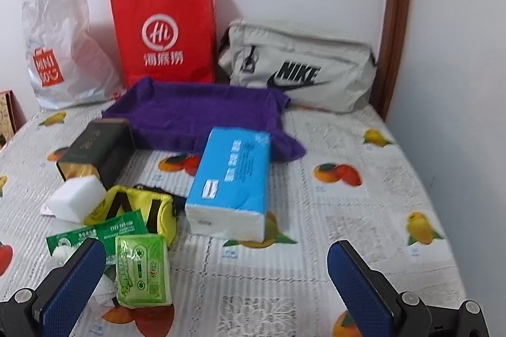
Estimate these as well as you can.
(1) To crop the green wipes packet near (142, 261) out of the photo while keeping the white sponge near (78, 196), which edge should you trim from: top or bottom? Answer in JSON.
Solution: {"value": "bottom"}
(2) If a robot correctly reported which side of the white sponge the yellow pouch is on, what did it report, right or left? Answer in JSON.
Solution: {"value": "right"}
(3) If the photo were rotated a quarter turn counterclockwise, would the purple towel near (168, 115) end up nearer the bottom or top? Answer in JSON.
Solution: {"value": "bottom"}
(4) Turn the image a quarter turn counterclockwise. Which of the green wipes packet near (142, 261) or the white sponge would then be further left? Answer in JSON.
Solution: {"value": "the white sponge"}
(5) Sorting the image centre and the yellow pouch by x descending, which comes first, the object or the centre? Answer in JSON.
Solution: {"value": "the centre"}
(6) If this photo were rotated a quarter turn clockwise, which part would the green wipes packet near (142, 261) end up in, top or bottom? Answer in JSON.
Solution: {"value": "top"}
